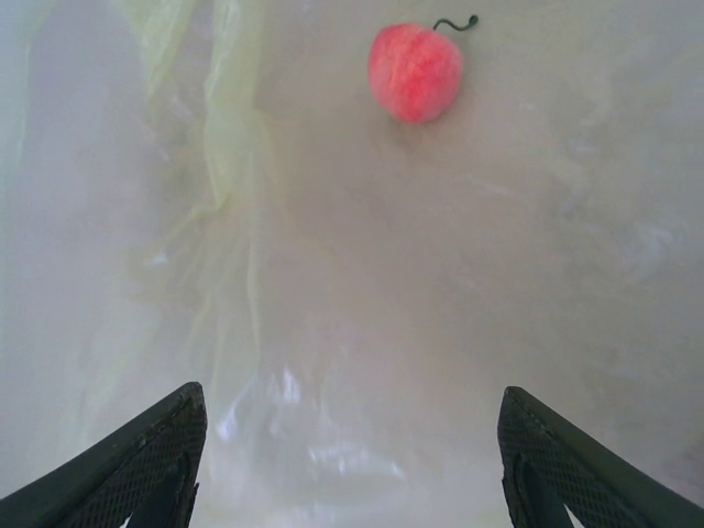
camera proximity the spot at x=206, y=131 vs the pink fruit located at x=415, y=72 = The pink fruit located at x=415, y=72.
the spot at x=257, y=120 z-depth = 25.2 centimetres.
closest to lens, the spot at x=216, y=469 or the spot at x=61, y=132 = The spot at x=216, y=469.
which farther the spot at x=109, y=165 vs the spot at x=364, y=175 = The spot at x=109, y=165.
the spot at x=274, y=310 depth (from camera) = 21.7 centimetres.
